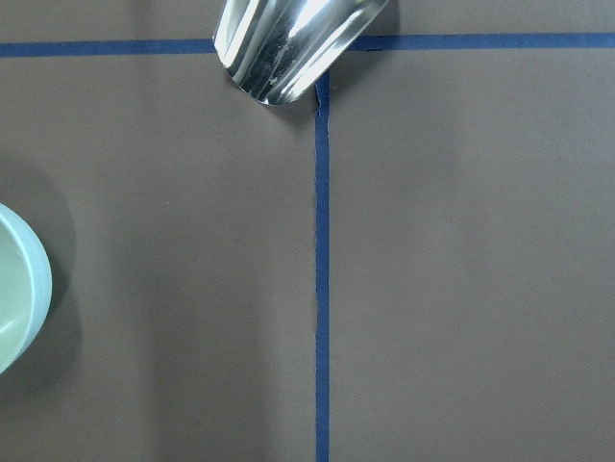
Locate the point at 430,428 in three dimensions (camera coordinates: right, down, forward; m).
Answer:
(0.092, 0.149, 0.333)

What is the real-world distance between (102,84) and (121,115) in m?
0.03

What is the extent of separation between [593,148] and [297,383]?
0.27 meters

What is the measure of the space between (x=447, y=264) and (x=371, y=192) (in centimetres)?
7.6

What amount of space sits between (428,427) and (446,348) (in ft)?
0.20

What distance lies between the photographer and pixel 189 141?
12.70 inches

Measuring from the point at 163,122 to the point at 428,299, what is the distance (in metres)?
0.23

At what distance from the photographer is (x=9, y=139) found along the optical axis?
326 millimetres

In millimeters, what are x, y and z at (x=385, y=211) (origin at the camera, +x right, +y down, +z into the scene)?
(56, -13, 323)

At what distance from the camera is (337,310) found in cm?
32.9

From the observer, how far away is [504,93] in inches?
12.39

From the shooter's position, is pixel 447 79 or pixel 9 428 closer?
pixel 447 79

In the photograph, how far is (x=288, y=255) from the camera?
1.072ft

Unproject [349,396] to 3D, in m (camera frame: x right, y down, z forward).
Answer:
(0.030, 0.124, 0.333)

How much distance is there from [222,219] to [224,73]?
0.10 m

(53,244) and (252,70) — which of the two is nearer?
(252,70)

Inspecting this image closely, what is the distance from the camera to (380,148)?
0.32 meters

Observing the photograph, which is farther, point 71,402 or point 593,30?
point 71,402

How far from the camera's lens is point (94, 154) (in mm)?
325

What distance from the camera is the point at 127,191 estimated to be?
32.7cm

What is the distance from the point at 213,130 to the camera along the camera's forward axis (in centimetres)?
32.2
